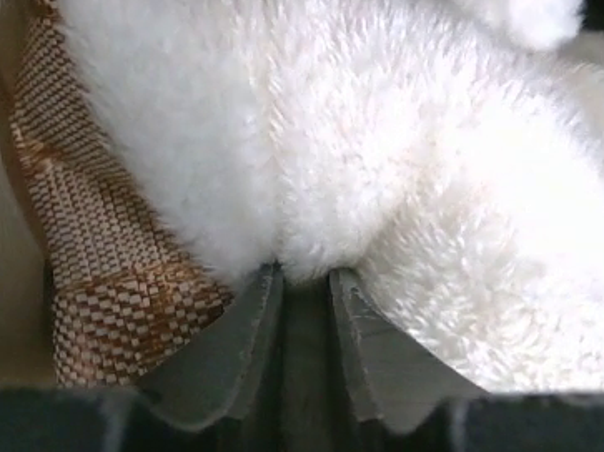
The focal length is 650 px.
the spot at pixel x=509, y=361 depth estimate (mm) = 129
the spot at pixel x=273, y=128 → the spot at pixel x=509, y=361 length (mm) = 68
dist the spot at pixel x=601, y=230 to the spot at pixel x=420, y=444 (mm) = 129
